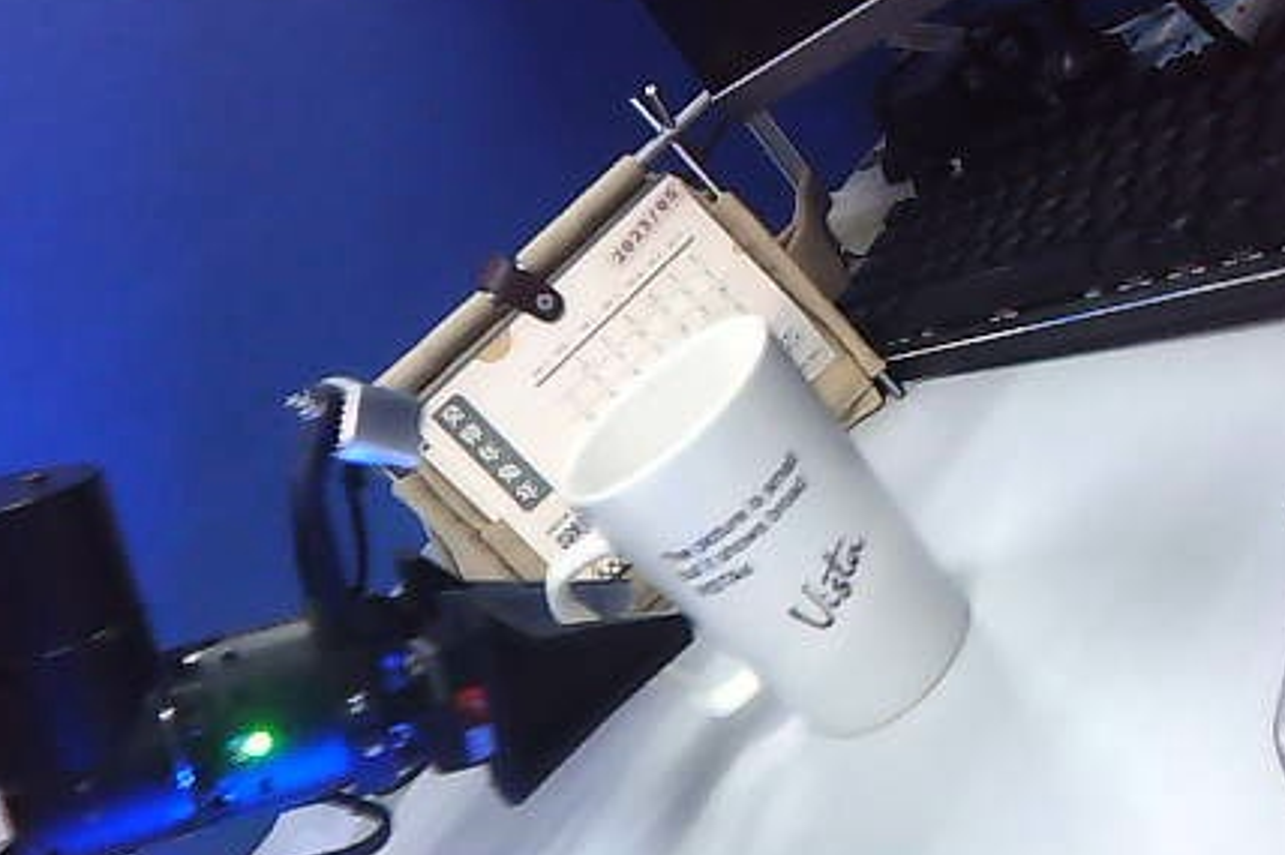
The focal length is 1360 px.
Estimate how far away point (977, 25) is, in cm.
68.0
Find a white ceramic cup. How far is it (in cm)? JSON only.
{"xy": [782, 562], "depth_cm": 40.7}
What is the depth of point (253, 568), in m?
0.72
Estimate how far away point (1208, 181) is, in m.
0.49
